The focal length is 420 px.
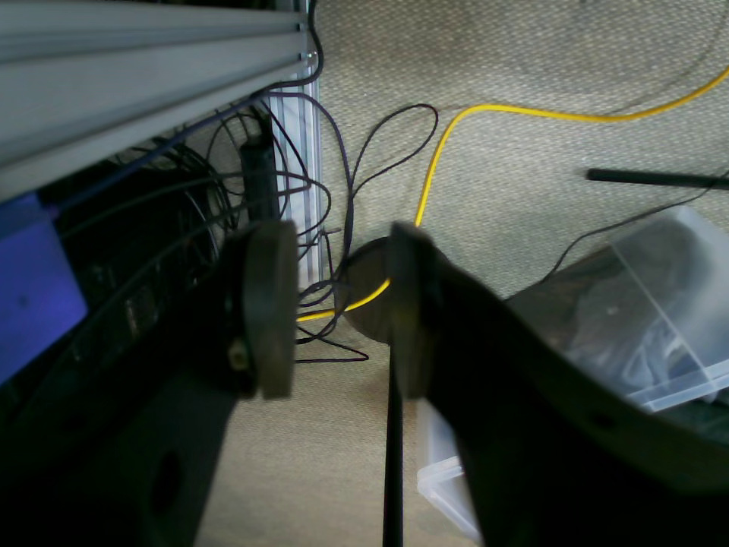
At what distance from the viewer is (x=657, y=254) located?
614 millimetres

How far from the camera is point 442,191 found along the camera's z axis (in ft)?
2.176

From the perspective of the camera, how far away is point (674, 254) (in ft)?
1.954

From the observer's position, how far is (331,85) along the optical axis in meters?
0.592

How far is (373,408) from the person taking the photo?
3.053 ft

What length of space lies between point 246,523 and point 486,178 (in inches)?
46.70

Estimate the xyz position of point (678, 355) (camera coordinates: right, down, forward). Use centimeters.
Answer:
(36.2, 9.4, 50.0)

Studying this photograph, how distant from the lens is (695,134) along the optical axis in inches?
23.74

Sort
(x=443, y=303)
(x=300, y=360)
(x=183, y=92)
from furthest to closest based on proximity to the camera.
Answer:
(x=300, y=360) > (x=183, y=92) > (x=443, y=303)

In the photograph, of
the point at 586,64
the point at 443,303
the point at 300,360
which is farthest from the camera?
the point at 300,360

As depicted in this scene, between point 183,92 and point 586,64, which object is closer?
point 183,92

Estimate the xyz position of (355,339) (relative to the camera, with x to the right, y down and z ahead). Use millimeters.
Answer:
(-19, 133, 834)

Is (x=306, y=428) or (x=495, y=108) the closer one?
(x=495, y=108)

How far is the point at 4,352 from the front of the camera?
11.9 cm

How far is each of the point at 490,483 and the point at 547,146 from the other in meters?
0.636

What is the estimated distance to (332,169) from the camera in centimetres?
65.2

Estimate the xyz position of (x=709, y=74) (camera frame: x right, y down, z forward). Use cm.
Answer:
(44.9, -25.9, 56.5)

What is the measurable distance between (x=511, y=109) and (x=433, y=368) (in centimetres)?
57.7

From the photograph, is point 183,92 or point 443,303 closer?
point 443,303

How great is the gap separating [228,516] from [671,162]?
1357 millimetres

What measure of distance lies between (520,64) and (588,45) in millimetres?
84

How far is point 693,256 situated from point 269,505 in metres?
1.140

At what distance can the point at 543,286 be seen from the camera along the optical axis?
0.715 meters
